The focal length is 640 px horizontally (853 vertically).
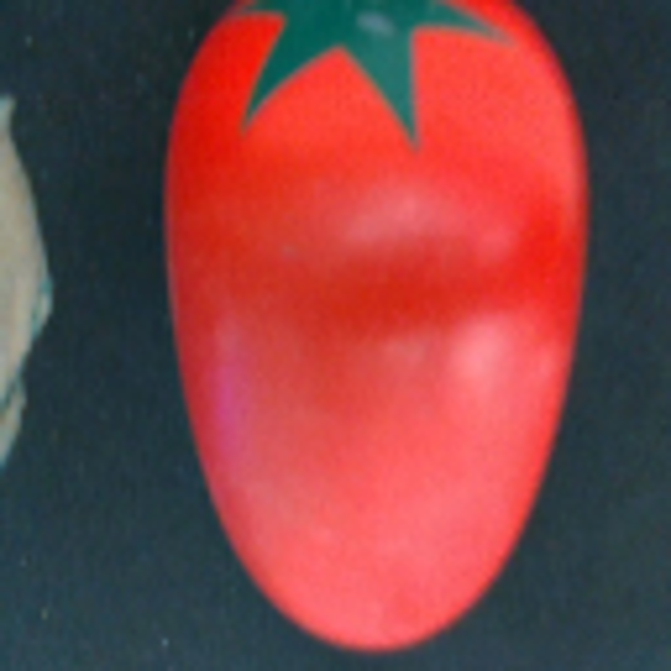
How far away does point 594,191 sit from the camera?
92mm

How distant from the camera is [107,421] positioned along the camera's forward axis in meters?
0.11

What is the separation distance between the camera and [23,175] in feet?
0.29

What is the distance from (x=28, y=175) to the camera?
0.292 feet

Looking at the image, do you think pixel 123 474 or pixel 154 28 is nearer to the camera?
pixel 154 28

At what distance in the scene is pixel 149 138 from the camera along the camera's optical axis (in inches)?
3.44

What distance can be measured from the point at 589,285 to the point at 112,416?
0.256ft

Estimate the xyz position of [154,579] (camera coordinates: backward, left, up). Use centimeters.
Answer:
(-12.4, 3.5, -3.4)

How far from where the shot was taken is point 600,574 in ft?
0.40

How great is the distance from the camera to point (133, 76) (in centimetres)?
8.4

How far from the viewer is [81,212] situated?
0.09 metres

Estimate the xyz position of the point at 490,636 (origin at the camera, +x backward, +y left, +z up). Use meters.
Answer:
(-0.129, -0.031, -0.045)

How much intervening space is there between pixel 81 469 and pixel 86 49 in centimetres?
5.5

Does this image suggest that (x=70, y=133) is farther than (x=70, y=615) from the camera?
No

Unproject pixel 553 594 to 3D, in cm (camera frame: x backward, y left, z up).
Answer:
(-12.5, -4.2, -3.7)

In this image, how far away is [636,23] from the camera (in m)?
0.08

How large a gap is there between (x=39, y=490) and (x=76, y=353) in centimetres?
2.4

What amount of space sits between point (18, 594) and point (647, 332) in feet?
0.39

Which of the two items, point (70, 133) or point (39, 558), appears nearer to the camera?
point (70, 133)
